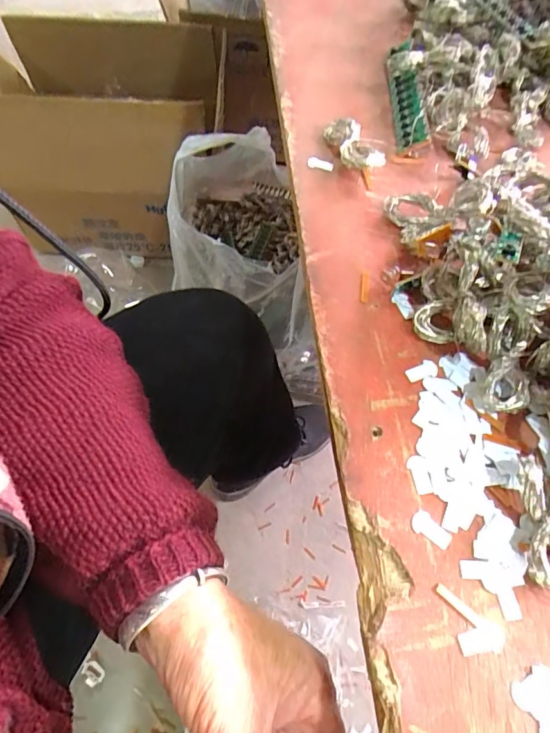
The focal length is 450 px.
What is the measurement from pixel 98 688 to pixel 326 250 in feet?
2.168

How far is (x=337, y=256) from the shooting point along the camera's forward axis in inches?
10.47

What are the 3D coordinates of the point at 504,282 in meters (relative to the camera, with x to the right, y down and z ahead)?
(0.114, -0.042, 0.222)

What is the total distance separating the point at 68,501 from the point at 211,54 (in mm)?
943

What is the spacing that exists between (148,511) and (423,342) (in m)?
0.163

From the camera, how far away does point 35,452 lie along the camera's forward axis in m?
0.221

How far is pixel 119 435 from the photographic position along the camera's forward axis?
0.781 ft

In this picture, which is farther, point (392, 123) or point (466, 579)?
point (392, 123)

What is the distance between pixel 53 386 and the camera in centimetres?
24.0

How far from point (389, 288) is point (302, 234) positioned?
0.064 meters

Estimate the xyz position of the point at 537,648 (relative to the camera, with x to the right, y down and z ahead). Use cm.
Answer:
(10.4, 11.1, 17.4)

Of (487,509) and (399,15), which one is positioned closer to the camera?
(487,509)

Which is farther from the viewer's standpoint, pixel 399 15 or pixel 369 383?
pixel 399 15

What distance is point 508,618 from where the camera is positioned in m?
0.179

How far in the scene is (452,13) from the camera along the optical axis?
342 millimetres

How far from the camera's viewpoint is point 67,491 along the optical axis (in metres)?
0.214

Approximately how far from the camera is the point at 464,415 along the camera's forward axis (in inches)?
8.58

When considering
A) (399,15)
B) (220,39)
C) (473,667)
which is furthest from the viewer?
(220,39)

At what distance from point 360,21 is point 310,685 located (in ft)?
1.686

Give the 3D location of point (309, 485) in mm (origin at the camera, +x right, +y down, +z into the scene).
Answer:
(58, 200, 742)

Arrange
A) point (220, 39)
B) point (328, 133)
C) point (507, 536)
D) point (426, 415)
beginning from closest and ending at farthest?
point (507, 536)
point (426, 415)
point (328, 133)
point (220, 39)

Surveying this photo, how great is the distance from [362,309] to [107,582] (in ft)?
0.608

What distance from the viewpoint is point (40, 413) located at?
0.752 ft
